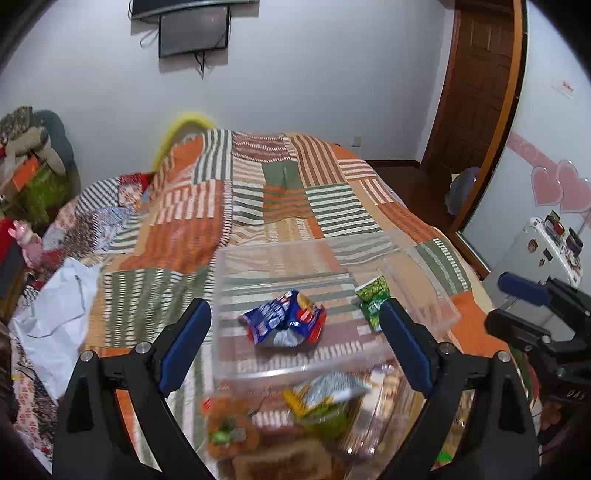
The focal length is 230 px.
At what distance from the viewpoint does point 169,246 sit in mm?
387

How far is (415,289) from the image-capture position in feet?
1.009

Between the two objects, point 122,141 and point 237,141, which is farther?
point 122,141

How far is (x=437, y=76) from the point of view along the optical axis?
1.425 meters

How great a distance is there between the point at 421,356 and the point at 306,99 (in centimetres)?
162.9

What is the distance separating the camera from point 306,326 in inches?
8.39

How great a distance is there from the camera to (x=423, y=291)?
0.994 ft

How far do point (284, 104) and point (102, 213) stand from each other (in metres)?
1.252

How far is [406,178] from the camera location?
191.1 cm

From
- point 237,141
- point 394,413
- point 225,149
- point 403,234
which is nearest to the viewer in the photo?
point 394,413

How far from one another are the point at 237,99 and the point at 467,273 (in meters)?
1.449

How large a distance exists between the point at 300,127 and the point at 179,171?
3.847ft

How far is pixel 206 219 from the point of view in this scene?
443 mm

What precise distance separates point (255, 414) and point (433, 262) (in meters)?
0.353

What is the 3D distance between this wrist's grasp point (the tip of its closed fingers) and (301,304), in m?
0.101

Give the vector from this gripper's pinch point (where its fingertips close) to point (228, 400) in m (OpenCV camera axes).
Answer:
(-0.064, 0.120, 0.040)

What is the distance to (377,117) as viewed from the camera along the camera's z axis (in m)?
1.628

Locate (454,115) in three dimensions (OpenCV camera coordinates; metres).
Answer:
(1.434, -1.119, 1.461)

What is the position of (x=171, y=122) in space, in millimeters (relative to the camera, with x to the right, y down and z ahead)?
(-777, -723, 1121)

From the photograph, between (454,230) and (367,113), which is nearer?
(454,230)

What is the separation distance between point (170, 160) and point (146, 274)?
512 mm

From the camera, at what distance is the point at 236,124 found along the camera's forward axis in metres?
1.315

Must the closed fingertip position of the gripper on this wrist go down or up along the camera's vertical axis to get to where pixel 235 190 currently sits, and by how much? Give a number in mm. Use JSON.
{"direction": "up", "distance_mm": 146}

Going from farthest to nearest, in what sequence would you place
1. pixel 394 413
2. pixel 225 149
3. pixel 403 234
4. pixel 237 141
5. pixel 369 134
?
pixel 369 134
pixel 237 141
pixel 225 149
pixel 403 234
pixel 394 413

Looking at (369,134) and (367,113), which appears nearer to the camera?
(367,113)

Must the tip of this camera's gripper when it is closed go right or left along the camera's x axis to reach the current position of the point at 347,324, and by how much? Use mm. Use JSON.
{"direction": "right", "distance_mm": 66}

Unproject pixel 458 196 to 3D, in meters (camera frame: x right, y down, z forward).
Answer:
(1.255, -0.328, 1.407)
